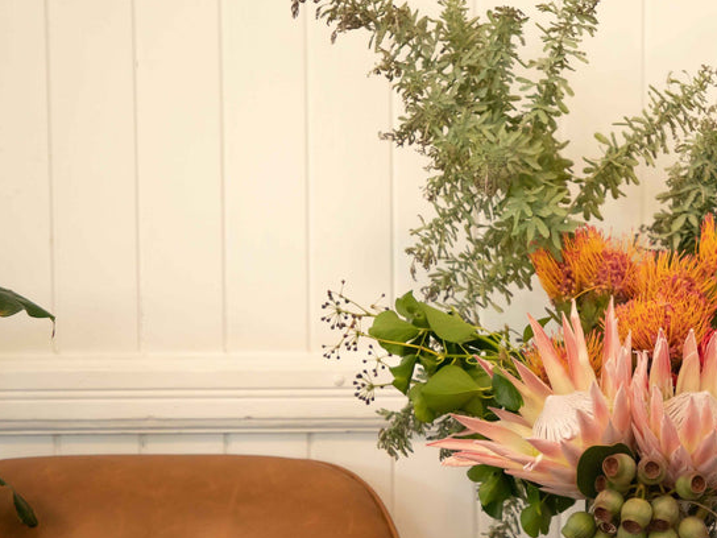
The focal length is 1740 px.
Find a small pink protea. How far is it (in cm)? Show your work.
Location: (554, 412)
Edge pixels: (446, 464), (628, 346)
Size in pixels = √((628 − 446)² + (464 − 346)²) = 217 px
Physical size ≈ 19.5 cm
Depth = focal length × physical size ÷ size in pixels = 1740 × 19.5 ÷ 217 = 156.4 cm
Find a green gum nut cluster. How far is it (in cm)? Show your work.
Location: (639, 513)
Edge pixels: (563, 525), (701, 497)
Size in pixels = √((701 − 563)² + (525 − 497)²) = 141 px
Physical size ≈ 12.6 cm
Depth = focal length × physical size ÷ size in pixels = 1740 × 12.6 ÷ 141 = 155.5 cm
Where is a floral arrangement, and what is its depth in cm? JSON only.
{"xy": [695, 326], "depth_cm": 160.0}
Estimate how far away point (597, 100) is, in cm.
211.9
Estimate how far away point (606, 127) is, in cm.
212.3
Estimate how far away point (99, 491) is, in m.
1.948
